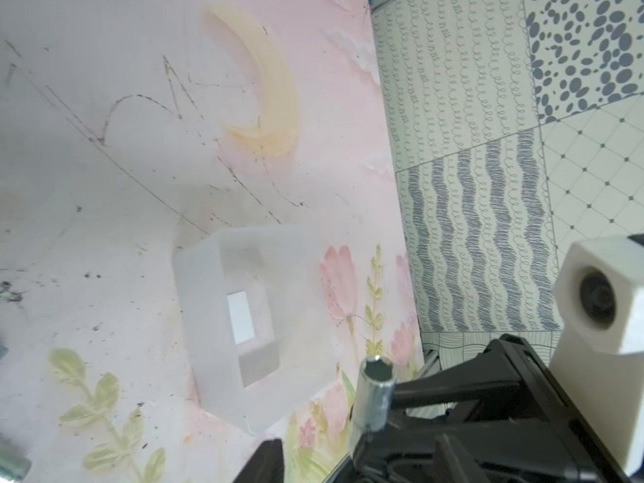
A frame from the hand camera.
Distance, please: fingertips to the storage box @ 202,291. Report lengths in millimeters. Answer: ~195 mm
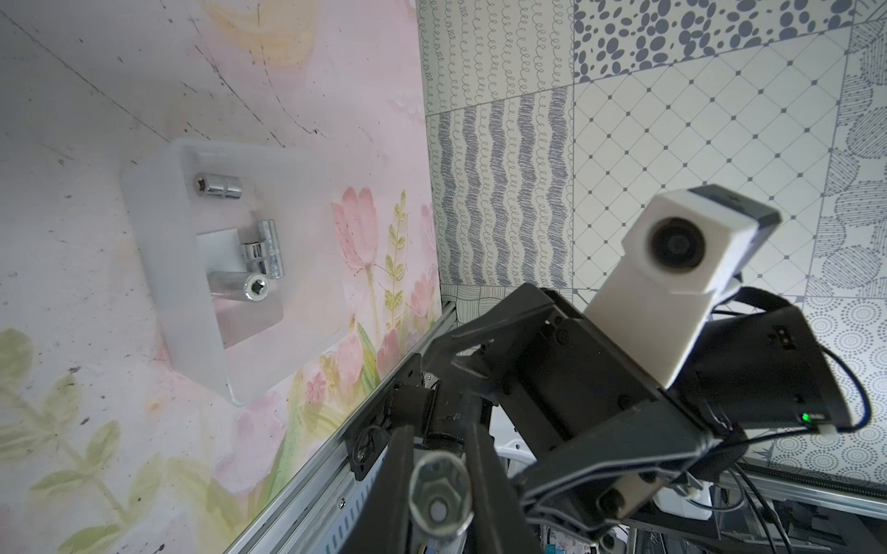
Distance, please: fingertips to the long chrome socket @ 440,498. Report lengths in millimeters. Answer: ~28 mm
